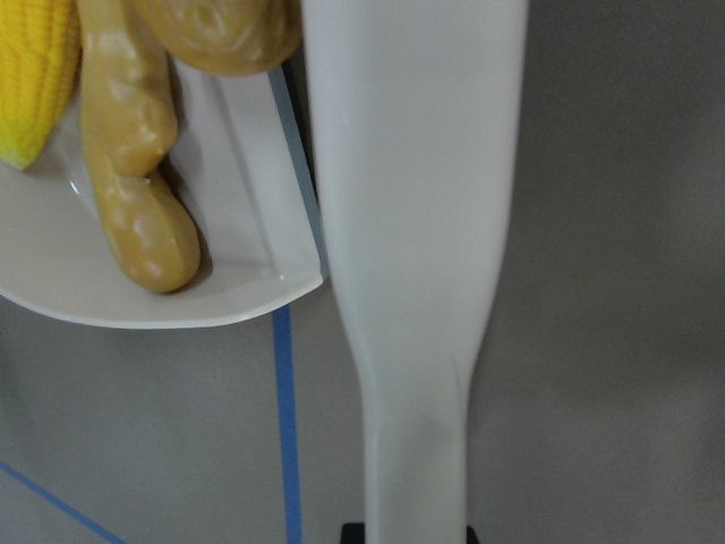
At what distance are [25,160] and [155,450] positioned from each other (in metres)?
0.173

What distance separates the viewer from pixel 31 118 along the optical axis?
0.684 ft

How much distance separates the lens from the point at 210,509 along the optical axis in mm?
294

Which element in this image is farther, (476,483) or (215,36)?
(476,483)

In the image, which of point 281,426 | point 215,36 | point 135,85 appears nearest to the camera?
point 215,36

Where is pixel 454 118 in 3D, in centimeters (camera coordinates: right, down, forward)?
(1.9, -3.2, 11.0)

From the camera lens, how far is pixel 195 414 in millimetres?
275

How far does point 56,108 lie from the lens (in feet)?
0.680

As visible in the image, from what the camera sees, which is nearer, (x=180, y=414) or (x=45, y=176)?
(x=45, y=176)

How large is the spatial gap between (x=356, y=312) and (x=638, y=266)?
0.274 ft

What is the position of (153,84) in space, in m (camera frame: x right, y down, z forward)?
(-0.073, -0.064, 0.181)

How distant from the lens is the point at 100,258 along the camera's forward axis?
23.3 centimetres

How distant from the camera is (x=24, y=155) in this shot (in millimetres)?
228

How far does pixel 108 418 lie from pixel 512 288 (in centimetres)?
27.4

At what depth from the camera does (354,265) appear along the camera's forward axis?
11.8 centimetres

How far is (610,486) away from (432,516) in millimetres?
82

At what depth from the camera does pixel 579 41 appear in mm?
138

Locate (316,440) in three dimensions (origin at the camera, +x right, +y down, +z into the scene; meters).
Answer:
(-0.021, 0.076, 0.233)

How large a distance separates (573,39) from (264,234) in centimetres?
12.5

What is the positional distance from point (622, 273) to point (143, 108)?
16.3 cm

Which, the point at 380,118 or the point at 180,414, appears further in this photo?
the point at 180,414

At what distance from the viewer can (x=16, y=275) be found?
8.60 inches

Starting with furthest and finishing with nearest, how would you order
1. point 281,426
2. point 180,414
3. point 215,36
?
1. point 180,414
2. point 281,426
3. point 215,36
